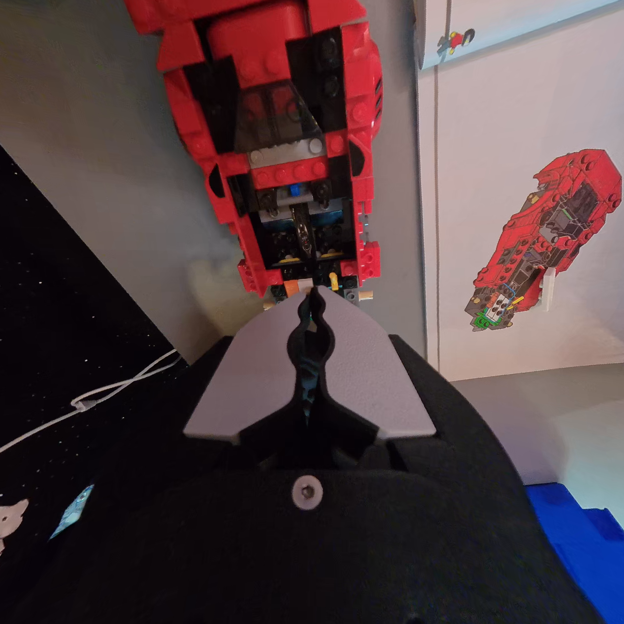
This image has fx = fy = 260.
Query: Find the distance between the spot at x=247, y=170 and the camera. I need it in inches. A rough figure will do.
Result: About 4 in.
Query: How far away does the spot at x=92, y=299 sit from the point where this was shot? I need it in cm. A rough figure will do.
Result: About 17 cm.
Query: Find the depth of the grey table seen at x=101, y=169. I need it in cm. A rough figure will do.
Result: About 13 cm.
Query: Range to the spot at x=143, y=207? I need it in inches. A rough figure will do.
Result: About 5 in.
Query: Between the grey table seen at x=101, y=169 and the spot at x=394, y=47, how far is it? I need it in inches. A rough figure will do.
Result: About 5 in.
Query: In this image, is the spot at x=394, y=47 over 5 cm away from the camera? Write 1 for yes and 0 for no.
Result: 1
